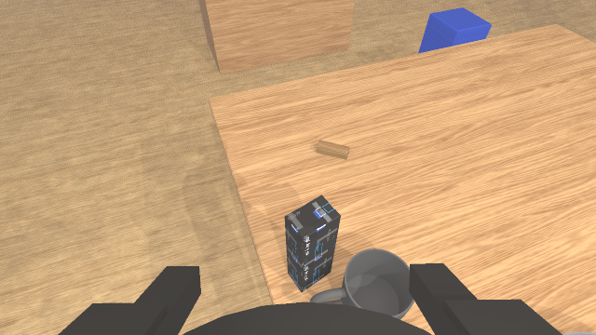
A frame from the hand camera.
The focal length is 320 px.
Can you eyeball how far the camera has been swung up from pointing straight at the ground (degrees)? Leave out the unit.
41
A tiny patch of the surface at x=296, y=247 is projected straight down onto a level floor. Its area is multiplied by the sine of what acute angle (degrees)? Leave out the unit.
0
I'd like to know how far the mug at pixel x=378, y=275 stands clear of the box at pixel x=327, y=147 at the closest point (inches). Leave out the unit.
7.5
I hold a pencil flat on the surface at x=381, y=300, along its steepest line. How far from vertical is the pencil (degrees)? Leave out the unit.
90
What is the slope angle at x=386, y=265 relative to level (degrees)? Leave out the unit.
88
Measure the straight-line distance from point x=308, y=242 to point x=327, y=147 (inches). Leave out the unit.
9.8
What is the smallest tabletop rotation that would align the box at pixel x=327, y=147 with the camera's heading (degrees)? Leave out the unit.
71
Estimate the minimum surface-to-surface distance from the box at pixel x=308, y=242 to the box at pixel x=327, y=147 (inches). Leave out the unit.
6.9
